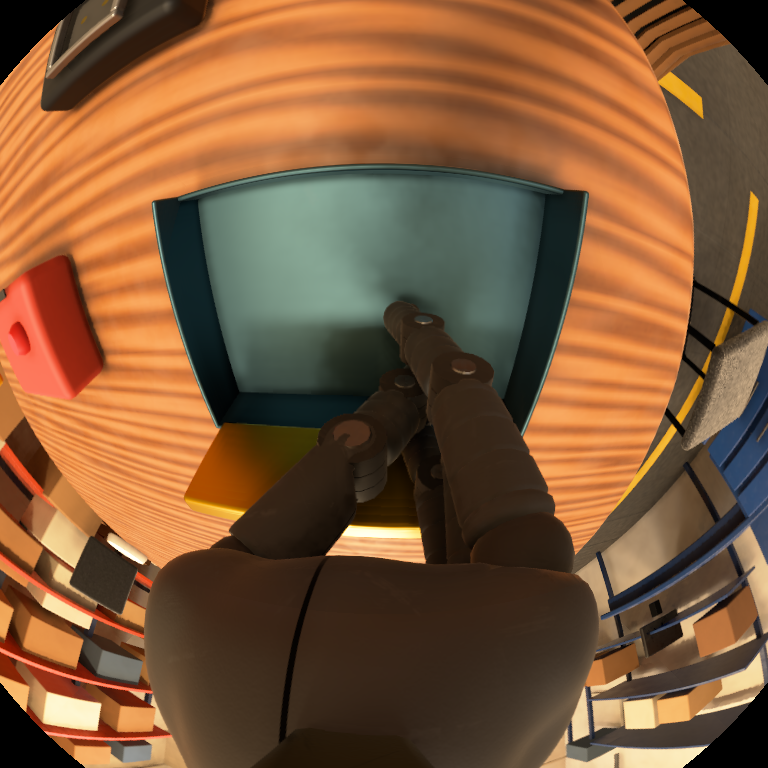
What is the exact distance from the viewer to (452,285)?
0.449 feet

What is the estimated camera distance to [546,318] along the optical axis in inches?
4.76

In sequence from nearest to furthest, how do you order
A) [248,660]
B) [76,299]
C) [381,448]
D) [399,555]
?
[248,660], [381,448], [76,299], [399,555]

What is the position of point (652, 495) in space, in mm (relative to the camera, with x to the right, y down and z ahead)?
(2530, 1050, 1790)

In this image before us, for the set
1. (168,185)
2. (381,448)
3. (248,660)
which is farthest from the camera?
(168,185)

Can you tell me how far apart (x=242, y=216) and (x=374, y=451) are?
0.417ft

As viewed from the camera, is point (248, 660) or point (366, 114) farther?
point (366, 114)

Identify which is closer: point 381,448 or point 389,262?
point 381,448

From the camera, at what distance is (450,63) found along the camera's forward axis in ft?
0.238

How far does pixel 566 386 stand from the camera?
174 millimetres

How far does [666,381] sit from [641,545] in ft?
11.698

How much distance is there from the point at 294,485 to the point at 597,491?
33.9cm

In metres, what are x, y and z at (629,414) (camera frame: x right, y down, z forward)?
(0.210, 0.026, 0.189)

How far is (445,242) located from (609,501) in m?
0.368

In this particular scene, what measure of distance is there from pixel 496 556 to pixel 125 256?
0.234 m

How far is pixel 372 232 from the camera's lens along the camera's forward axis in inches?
4.85

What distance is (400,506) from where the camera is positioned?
0.360ft

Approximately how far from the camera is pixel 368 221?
120mm

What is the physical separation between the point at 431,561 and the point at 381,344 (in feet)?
0.365

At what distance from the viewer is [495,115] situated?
3.45 inches

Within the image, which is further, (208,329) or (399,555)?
(399,555)

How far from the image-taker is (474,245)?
0.124 m

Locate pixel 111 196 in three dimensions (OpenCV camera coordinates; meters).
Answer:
(-0.173, -0.119, 0.100)
